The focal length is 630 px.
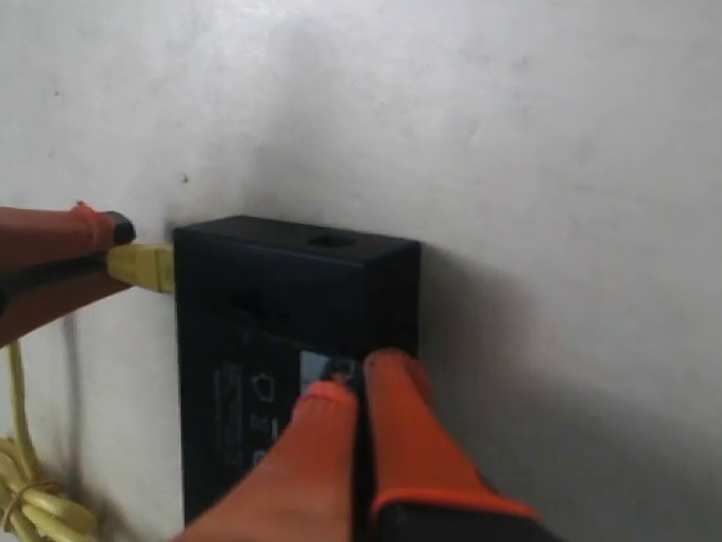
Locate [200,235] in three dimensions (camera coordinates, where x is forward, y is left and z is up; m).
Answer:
(0.141, 0.036, 0.008)

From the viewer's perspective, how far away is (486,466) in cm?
13.9

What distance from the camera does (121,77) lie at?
0.637 feet

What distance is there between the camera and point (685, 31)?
9.9cm

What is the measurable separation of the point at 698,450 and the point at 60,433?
0.781ft

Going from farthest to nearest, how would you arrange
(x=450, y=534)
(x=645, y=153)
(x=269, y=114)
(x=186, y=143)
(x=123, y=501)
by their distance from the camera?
1. (x=123, y=501)
2. (x=186, y=143)
3. (x=269, y=114)
4. (x=645, y=153)
5. (x=450, y=534)

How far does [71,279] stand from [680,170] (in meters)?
0.145

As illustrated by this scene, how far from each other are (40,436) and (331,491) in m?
0.244

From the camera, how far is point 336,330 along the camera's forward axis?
12.2cm

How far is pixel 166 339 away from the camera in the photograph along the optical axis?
0.206 m

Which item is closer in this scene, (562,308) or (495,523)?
(495,523)

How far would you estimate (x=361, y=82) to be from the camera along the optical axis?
14.0cm

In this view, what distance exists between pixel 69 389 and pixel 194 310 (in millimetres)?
136

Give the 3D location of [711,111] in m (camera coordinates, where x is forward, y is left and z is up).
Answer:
(0.099, -0.055, 0.025)

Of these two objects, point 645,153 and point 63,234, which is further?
point 63,234

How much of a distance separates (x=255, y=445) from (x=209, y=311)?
0.031 m

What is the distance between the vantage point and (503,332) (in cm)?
13.0

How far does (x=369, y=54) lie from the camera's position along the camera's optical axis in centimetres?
13.7

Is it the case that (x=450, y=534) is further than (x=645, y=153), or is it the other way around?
(x=645, y=153)

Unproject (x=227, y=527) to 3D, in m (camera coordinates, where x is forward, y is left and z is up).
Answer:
(0.067, 0.014, -0.026)

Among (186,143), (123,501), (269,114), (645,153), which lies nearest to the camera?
(645,153)

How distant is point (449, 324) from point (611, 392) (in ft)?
0.114

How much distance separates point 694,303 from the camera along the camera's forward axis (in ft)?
0.351
